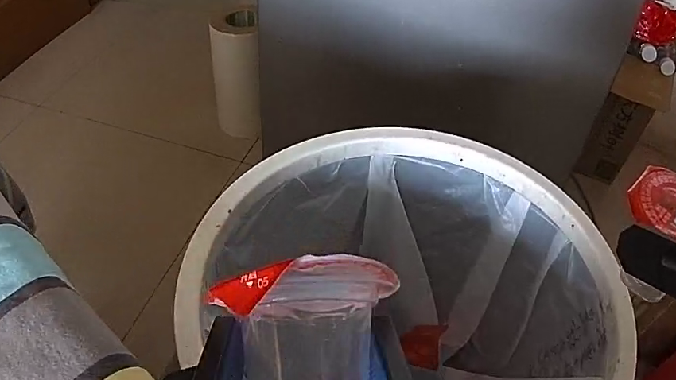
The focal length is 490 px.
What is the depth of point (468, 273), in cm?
35.3
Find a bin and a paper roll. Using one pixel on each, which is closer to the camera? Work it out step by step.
Bin: pixel (503, 269), depth ≈ 32.2 cm
Paper roll: pixel (233, 32), depth ≈ 84.0 cm
Comparison: 32.2 < 84.0
Closer: bin
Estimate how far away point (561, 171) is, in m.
0.613
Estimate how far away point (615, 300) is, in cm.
22.4
